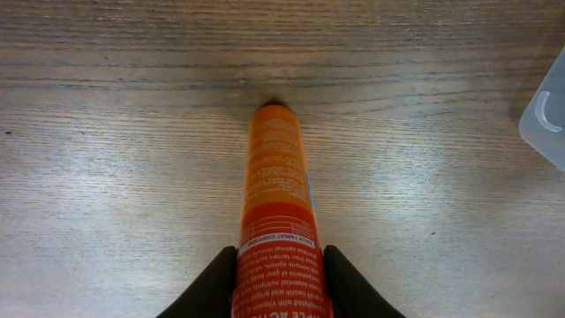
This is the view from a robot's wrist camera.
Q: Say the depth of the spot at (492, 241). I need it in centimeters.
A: 22.5
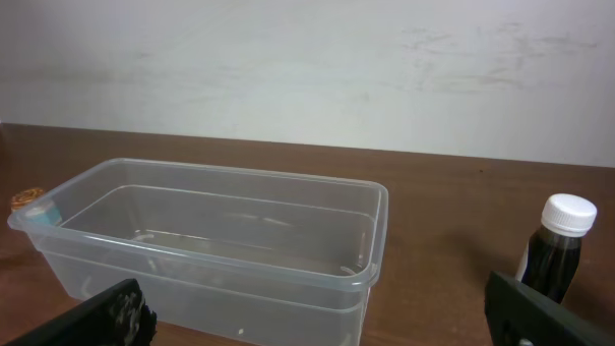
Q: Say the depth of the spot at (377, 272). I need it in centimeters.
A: 22.0
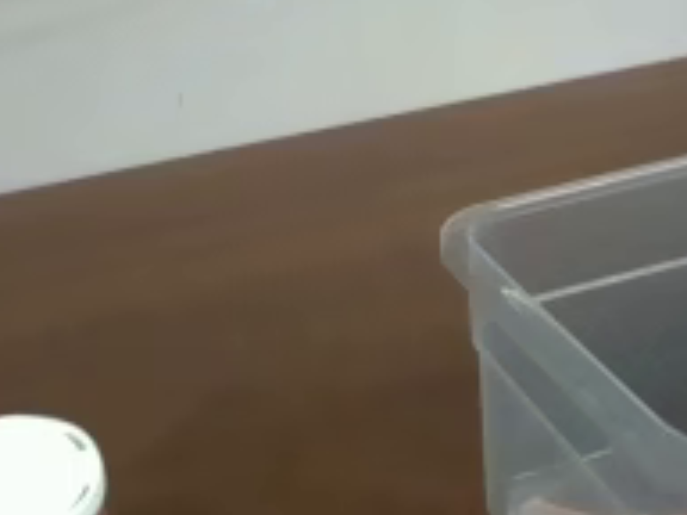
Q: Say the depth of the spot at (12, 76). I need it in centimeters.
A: 59.0
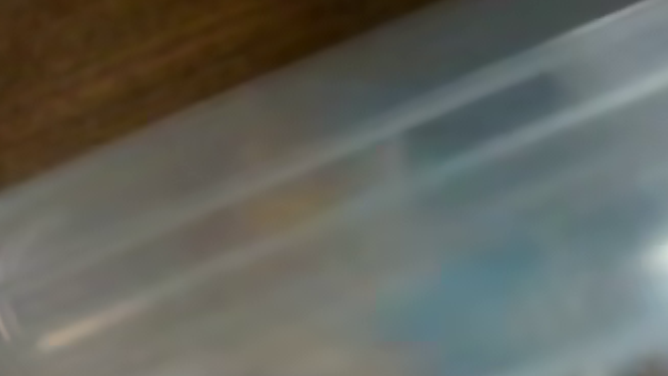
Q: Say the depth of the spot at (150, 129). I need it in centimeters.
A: 12.0
